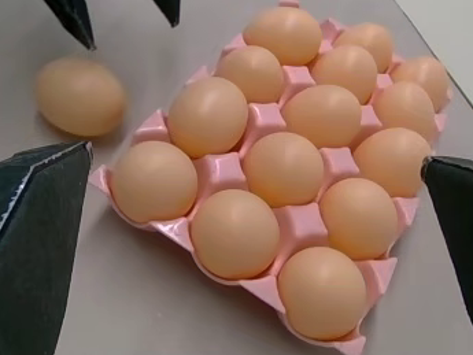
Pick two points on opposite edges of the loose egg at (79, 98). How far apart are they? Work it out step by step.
True span ≈ 4.6 cm
Endpoints: (36, 98), (126, 98)
Span in pixels = 126 − 36 = 90 px
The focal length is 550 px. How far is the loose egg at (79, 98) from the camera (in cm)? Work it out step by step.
Distance from the camera = focal length × true span / span in pixels = 550 × 4.6 / 90 = 28.1 cm
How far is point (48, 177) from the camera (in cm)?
7.9
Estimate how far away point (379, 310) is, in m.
0.268
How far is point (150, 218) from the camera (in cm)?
23.3
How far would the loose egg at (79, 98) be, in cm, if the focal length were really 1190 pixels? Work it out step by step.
Distance from the camera = focal length × true span / span in pixels = 1190 × 4.6 / 90 = 60.8 cm
